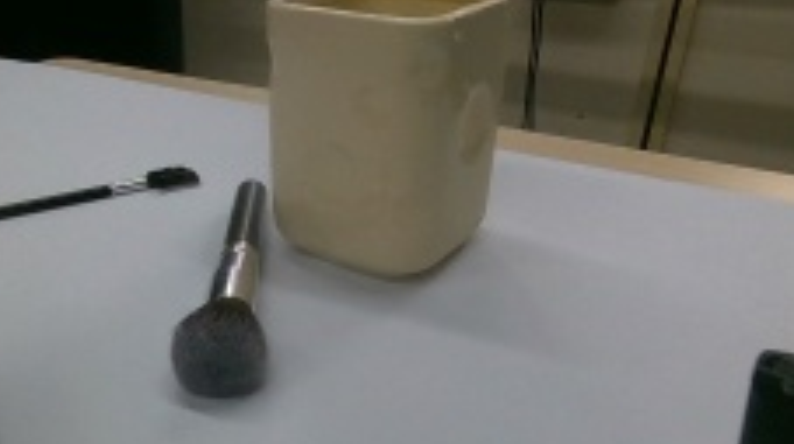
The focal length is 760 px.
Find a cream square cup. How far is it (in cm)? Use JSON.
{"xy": [386, 124], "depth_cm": 28.6}
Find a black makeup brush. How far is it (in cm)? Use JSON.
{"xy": [229, 305], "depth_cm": 26.9}
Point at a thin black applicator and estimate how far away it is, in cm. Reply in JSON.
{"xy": [29, 208], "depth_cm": 39.8}
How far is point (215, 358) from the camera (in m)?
0.256
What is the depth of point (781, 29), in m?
1.262
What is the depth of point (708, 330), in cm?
29.1
